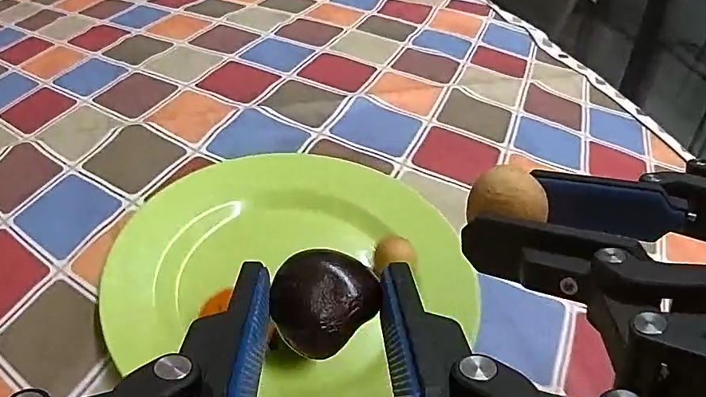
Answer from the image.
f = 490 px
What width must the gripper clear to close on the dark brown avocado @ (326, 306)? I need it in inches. 1.1 in.
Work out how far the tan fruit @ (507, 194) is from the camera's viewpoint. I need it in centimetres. 14.2 cm.
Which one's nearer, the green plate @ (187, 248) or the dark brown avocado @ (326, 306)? The dark brown avocado.
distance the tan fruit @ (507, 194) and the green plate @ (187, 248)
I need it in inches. 8.5 in.
